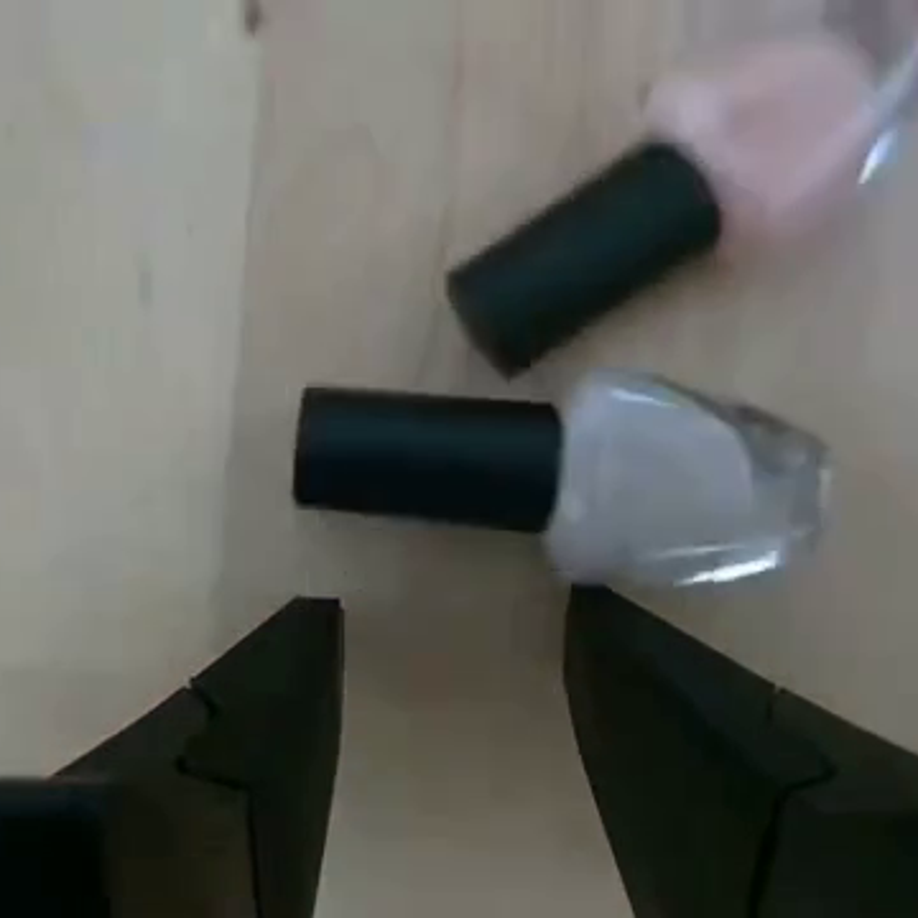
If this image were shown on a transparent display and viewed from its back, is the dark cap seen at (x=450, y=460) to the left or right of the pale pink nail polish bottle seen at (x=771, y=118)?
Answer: Right
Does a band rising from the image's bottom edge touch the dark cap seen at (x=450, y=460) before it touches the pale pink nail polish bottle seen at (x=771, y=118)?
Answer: Yes
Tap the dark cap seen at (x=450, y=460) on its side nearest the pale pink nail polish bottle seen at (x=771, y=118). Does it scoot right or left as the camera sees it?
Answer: Left
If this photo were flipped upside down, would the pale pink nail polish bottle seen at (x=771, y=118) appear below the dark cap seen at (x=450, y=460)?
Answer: Yes
